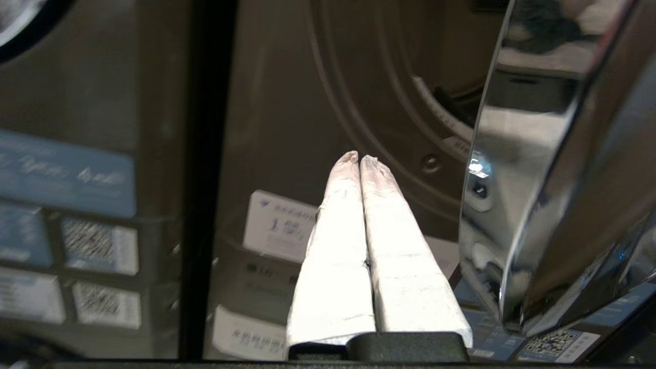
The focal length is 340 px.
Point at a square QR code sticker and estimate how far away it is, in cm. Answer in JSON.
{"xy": [108, 306], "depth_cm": 54.7}
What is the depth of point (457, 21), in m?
0.340
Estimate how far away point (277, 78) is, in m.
0.350
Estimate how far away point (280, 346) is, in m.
0.564
